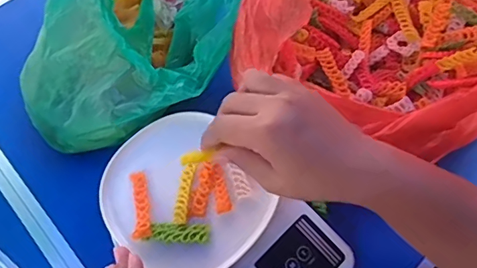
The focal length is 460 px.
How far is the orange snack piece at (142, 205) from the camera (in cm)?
42.3
